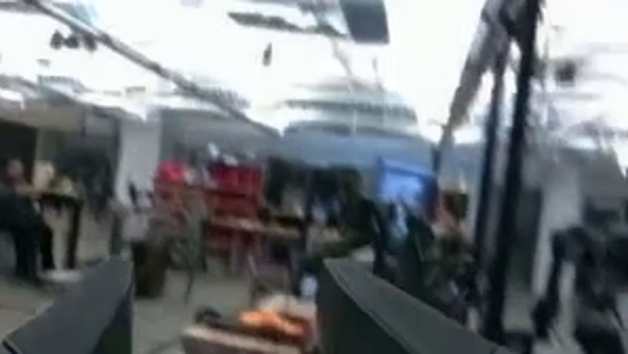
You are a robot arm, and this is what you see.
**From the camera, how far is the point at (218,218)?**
5.68 m.

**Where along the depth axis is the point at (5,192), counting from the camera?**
5.49 m.

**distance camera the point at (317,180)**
5.73 m.

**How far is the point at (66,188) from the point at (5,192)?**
0.53 m.

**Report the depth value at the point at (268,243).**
5.68 m.

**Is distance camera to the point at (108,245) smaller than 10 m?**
Yep.

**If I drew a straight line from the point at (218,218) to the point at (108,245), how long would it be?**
0.97 m.

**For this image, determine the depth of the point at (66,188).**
5.58 m.

